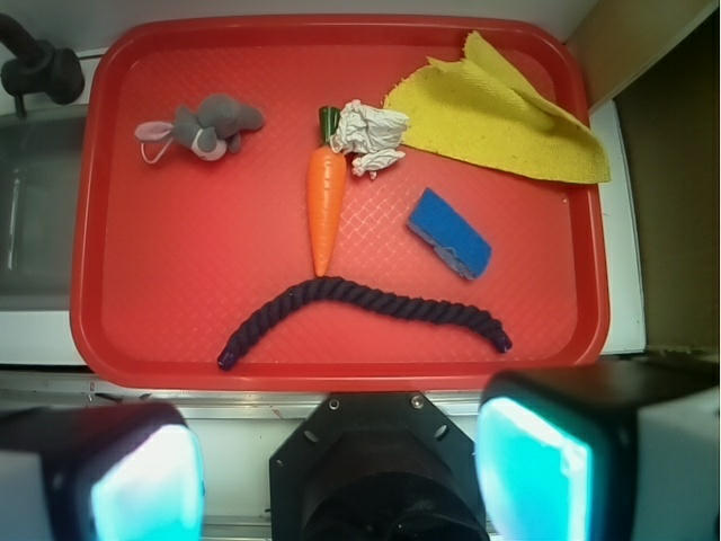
the depth at the carrot at (325,209)? Use meters. A rough figure will do. Answer: around 0.27 m
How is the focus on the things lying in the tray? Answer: Fairly clear, slightly soft.
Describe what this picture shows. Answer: A red tray holds a gray plush animal, a carrot, crumpled white material, a yellow cloth, a blue sponge and a dark twisted rope, with part of a gripper visible below.
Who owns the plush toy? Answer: Can't tell from the photo.
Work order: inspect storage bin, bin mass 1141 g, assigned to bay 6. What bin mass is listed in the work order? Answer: The listed bin mass is 1141 g.
